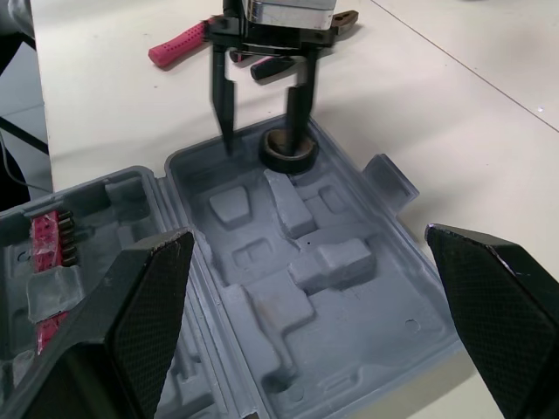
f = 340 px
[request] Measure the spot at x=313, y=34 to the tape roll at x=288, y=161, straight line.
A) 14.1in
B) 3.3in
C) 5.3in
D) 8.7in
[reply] B) 3.3in
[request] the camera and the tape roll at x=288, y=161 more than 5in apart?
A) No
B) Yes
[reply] B) Yes
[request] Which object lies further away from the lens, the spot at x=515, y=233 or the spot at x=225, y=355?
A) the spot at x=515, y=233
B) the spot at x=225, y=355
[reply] A) the spot at x=515, y=233
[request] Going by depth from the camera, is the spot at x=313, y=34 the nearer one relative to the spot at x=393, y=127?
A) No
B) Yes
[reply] B) Yes
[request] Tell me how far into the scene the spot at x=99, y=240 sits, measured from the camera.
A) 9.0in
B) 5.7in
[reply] A) 9.0in
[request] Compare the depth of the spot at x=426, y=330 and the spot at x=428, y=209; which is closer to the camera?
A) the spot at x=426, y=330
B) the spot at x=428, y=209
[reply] A) the spot at x=426, y=330
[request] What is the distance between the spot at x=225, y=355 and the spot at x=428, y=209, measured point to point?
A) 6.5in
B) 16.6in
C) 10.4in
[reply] A) 6.5in
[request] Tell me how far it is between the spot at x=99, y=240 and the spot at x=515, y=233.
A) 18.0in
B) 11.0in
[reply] B) 11.0in
